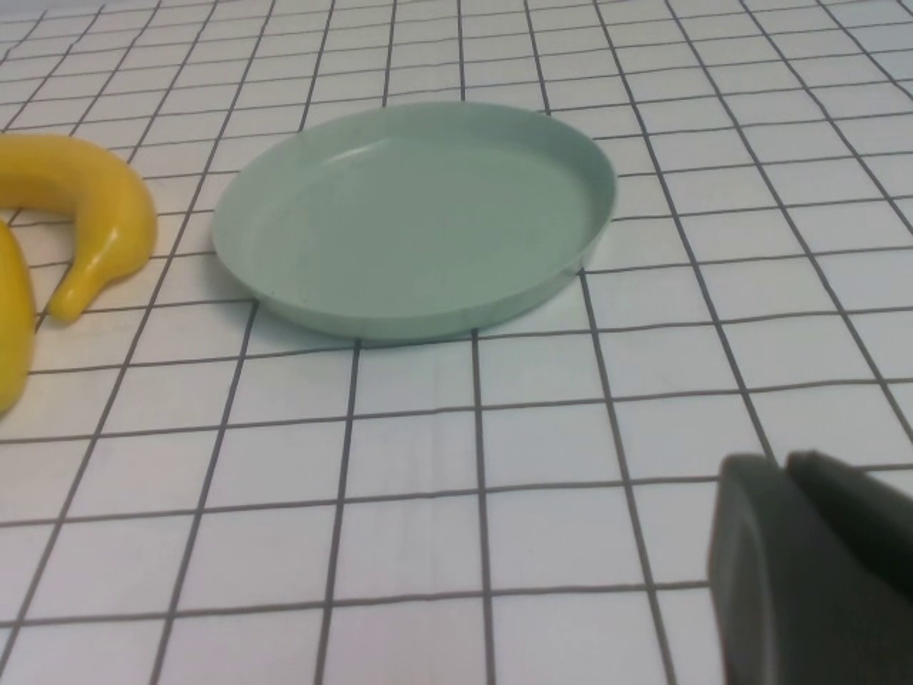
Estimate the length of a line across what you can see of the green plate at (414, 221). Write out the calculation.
True size: about 18.2 cm
Edge pixels: (214, 236), (612, 208)
Apparent size = sqrt((612 - 214)^2 + (236 - 208)^2) = 399 px
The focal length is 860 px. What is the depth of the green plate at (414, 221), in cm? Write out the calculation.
Distance = focal length * true size / apparent size = 860 * 18.2 / 399 = 39.2 cm
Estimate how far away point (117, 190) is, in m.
0.40
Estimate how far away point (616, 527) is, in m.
0.27
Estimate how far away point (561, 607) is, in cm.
25.1
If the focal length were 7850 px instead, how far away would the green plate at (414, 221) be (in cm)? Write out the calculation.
Distance = focal length * true size / apparent size = 7850 * 18.2 / 399 = 358.1 cm
